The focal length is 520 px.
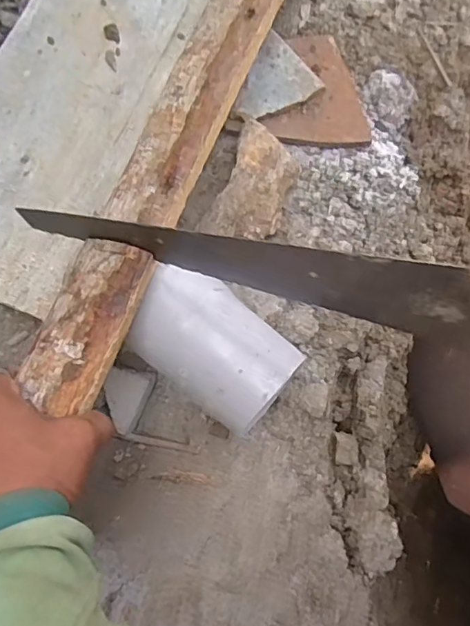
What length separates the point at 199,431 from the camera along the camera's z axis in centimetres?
49.6

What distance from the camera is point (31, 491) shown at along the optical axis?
0.28m

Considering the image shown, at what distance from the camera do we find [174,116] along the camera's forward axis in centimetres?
43.5

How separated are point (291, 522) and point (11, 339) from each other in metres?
0.31

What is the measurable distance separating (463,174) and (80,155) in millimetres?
437

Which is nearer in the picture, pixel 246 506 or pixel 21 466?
pixel 21 466

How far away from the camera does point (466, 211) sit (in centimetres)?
64.6

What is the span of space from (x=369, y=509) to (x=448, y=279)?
0.879 feet

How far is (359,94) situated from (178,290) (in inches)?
12.24

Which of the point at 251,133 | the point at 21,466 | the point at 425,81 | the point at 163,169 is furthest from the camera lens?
the point at 425,81

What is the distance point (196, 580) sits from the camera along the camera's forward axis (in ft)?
1.41

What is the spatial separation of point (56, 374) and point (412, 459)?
40.7 cm

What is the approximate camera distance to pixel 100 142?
51.6 cm

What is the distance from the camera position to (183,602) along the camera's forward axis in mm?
422

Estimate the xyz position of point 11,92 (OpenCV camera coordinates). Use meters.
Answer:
(-0.207, -0.203, 0.524)

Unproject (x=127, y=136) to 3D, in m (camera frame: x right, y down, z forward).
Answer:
(-0.099, -0.164, 0.518)

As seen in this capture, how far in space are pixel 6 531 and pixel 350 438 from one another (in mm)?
307

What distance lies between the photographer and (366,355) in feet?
1.65

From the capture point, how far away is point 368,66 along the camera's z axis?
1.877 feet

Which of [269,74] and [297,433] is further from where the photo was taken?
[269,74]

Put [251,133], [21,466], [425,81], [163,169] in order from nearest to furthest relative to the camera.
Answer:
[21,466], [163,169], [251,133], [425,81]

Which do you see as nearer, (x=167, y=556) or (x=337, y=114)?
(x=167, y=556)

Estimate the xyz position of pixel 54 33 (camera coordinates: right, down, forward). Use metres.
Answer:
(-0.171, -0.266, 0.540)
